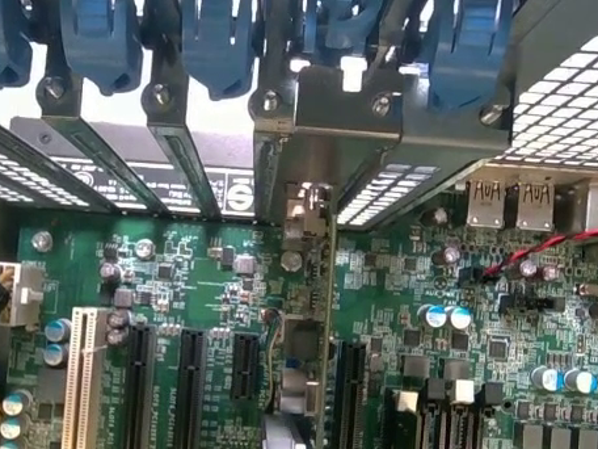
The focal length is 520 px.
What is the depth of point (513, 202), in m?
0.189
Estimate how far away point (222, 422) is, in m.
0.205
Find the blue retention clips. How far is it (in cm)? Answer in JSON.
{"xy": [214, 22], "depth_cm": 8.2}
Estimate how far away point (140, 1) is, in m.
0.089
